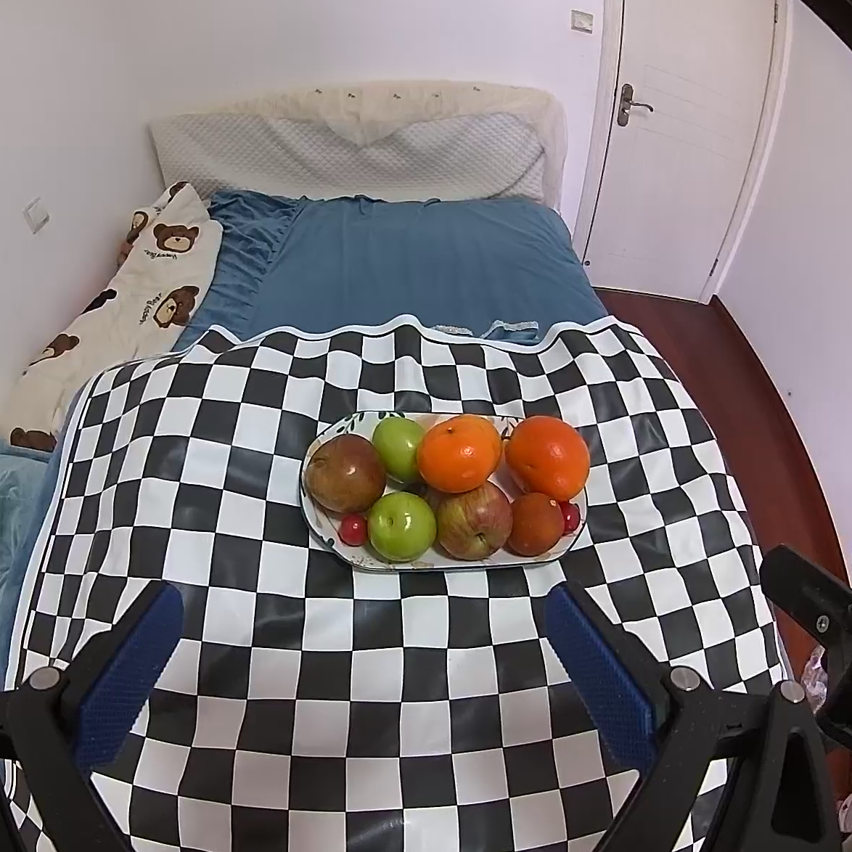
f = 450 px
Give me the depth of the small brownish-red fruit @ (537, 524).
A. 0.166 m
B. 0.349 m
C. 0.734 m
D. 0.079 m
B
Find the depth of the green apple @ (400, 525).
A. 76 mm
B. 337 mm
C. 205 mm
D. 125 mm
B
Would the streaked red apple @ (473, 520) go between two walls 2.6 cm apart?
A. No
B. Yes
A
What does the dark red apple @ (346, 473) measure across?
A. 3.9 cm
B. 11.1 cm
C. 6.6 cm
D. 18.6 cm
C
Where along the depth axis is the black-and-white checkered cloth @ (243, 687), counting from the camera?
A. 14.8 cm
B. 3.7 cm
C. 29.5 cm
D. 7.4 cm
C
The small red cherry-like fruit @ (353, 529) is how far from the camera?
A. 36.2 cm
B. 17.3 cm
A
